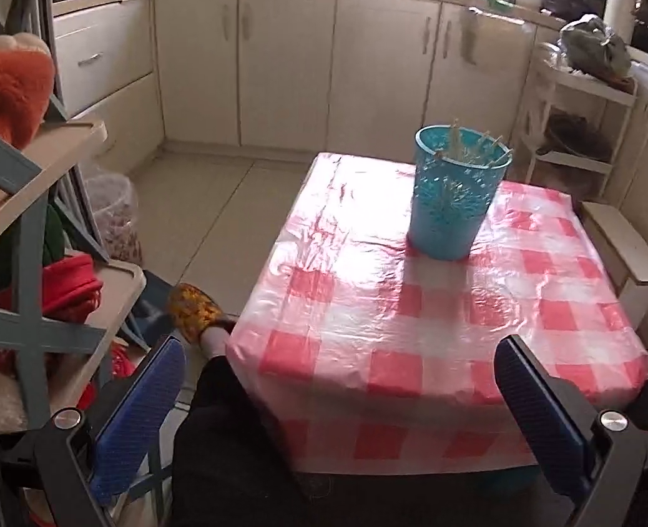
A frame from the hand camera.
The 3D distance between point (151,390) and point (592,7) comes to 1988 millimeters.
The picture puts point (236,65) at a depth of 1336 millimeters.
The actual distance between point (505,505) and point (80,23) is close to 1719 millimeters.
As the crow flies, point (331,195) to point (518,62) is 1070 millimeters.
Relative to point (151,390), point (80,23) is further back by 753 millimeters.
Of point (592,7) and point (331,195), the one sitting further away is point (592,7).
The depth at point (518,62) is 1149 millimeters.
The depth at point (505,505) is 639 millimeters.
